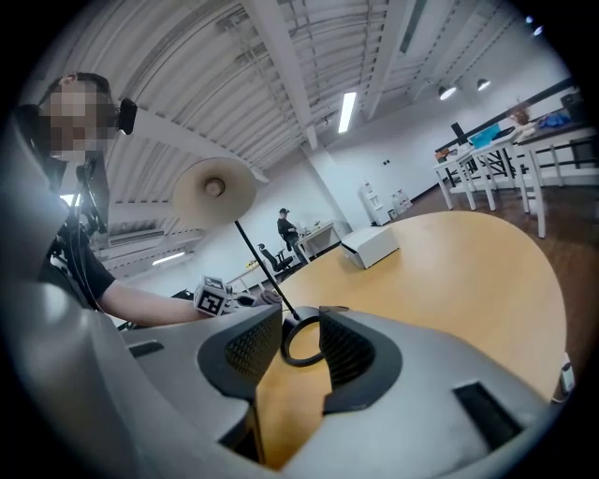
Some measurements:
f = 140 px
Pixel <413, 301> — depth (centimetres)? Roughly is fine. Close to 21 centimetres.
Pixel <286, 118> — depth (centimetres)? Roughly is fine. Close to 222 centimetres.
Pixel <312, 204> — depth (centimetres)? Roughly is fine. Close to 373 centimetres.
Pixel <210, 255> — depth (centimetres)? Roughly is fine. Close to 441 centimetres.
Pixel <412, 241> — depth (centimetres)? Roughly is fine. Close to 40 centimetres.
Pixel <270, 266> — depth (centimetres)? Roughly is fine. Close to 411 centimetres.
